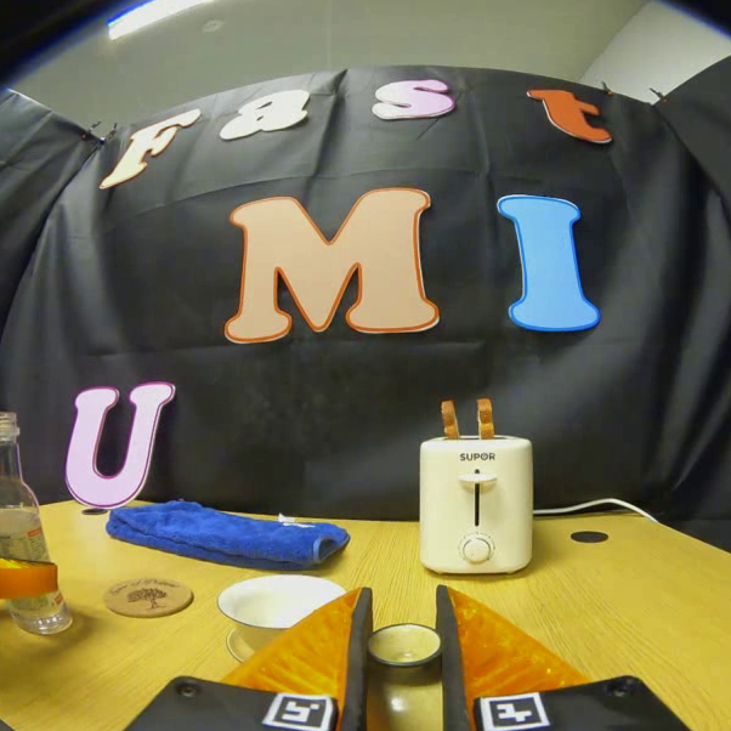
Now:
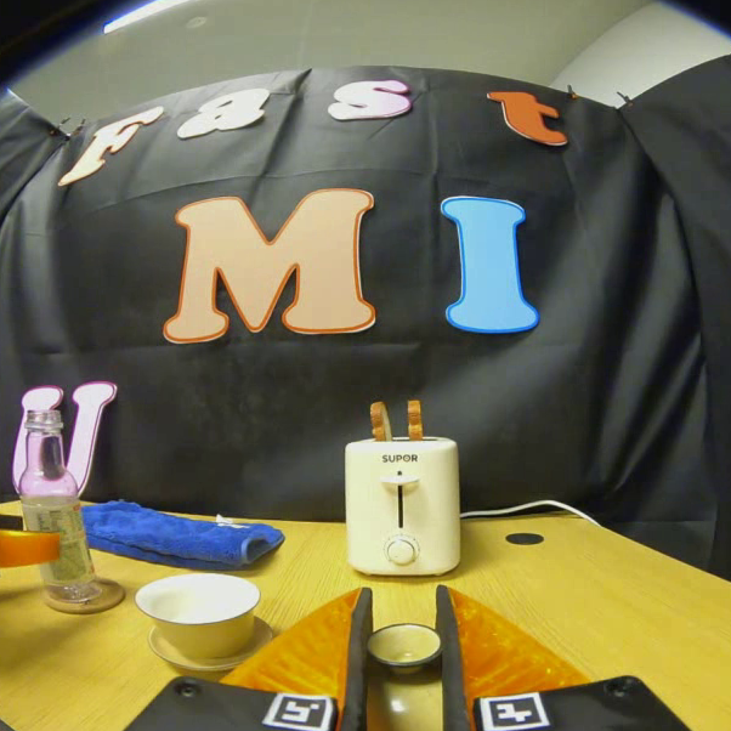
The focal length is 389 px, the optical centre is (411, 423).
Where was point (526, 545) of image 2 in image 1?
[591, 543]
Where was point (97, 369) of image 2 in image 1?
[155, 370]
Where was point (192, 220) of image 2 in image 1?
[248, 220]
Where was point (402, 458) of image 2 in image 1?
[479, 456]
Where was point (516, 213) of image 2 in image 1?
[571, 211]
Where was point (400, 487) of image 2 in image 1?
[477, 485]
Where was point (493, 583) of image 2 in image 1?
[564, 580]
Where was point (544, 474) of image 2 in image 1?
[607, 472]
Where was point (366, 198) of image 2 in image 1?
[422, 197]
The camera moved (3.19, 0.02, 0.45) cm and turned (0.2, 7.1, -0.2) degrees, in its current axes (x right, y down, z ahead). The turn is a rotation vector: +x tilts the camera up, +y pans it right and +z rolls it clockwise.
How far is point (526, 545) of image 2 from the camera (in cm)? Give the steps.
Same point in image 1: (591, 543)
Lens distortion: too large to triangulate
Estimated depth: about 53.1 cm
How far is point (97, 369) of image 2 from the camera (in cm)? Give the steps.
Same point in image 1: (155, 370)
Lens distortion: too large to triangulate
Estimated depth: about 63.4 cm
